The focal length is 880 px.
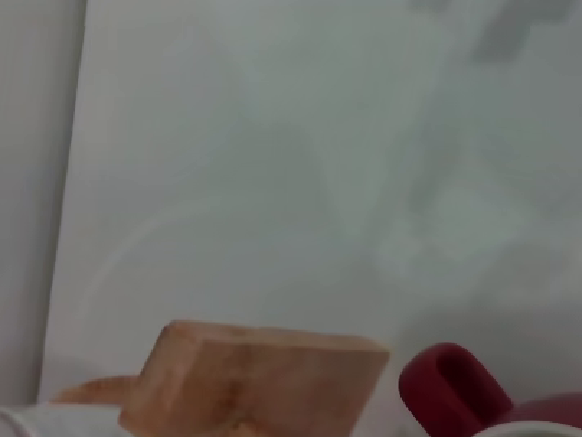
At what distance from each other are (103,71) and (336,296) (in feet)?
0.567

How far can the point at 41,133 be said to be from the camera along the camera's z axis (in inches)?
17.52

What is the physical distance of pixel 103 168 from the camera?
1.395 ft

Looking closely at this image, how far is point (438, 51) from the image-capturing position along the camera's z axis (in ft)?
1.132

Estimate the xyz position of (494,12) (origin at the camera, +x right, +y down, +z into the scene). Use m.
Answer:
(0.079, -0.080, 0.336)

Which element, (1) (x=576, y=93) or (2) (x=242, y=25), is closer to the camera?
(1) (x=576, y=93)

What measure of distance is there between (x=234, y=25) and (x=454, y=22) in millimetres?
107

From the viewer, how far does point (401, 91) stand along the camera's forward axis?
1.151 ft

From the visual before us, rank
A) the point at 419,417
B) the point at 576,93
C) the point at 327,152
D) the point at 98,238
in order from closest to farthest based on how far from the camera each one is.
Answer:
the point at 419,417
the point at 576,93
the point at 327,152
the point at 98,238

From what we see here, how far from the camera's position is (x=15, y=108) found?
43.6cm

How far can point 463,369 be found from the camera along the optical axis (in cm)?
28.9

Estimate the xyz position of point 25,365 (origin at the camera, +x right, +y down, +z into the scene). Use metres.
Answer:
(-0.127, 0.071, 0.437)

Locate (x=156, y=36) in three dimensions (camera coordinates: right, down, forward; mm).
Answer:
(-64, -87, 421)

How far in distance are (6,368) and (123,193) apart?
0.339 feet

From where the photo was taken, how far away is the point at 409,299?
0.335 meters

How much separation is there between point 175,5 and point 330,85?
9.9 centimetres

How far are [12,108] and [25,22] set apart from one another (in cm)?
4.3

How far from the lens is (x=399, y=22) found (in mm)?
356

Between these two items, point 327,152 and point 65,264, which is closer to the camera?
point 327,152

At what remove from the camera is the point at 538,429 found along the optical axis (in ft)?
0.759

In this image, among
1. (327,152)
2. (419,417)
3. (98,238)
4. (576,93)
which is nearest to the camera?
(419,417)

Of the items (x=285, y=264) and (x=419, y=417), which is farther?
(x=285, y=264)

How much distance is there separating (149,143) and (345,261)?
11.9cm
